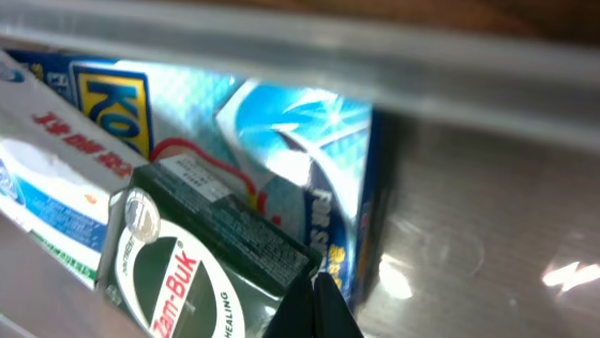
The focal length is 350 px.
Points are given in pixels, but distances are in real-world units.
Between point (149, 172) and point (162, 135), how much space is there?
0.069ft

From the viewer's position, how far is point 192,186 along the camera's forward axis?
118mm

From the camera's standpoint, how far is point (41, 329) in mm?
284

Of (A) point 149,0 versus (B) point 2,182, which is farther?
(A) point 149,0

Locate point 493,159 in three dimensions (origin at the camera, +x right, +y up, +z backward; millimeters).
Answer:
(64, 3, -112)

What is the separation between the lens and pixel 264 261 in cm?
10.5

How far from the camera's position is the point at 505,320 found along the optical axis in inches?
4.90

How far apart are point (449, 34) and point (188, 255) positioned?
0.353ft

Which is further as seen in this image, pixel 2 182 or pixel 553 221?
pixel 2 182

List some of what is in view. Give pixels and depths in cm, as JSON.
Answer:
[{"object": "Zam-Buk box", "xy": [186, 293], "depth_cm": 11.2}, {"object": "blue box", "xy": [293, 152], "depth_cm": 11.3}]

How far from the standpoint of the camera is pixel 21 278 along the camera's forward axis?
273 millimetres

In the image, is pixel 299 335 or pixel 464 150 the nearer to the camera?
pixel 299 335

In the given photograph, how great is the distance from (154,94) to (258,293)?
81 millimetres

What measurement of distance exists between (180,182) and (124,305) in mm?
50

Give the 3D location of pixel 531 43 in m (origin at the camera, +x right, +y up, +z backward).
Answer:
(0.069, 0.037, -0.100)

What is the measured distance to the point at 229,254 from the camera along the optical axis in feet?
0.339

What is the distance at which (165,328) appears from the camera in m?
0.119

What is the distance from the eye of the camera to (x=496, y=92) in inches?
4.21
